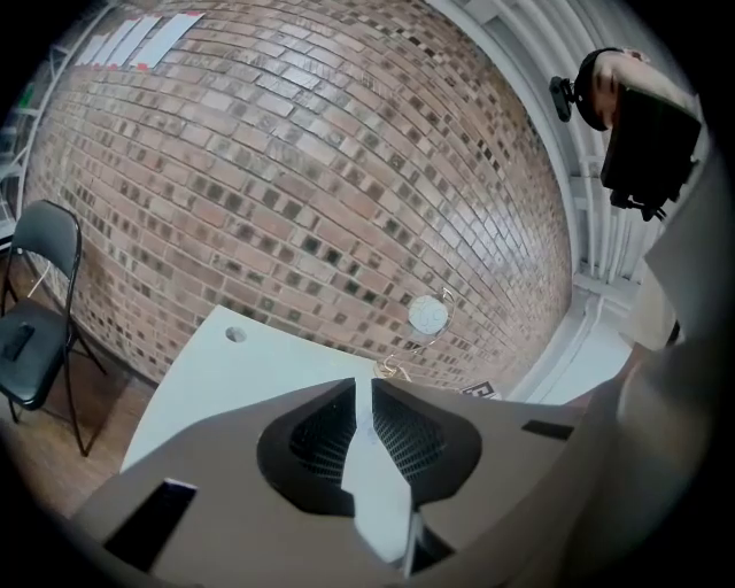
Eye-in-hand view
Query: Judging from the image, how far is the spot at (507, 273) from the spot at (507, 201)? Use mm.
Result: Estimated: 405 mm.
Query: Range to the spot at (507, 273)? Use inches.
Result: I'd say 32.4 in.
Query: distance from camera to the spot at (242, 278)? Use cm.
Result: Depth: 48.2 cm.
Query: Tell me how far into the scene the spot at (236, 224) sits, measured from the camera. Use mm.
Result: The depth is 420 mm.
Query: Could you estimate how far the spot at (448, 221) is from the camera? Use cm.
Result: It's about 59.9 cm away.
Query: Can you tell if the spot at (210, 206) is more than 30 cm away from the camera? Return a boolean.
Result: true
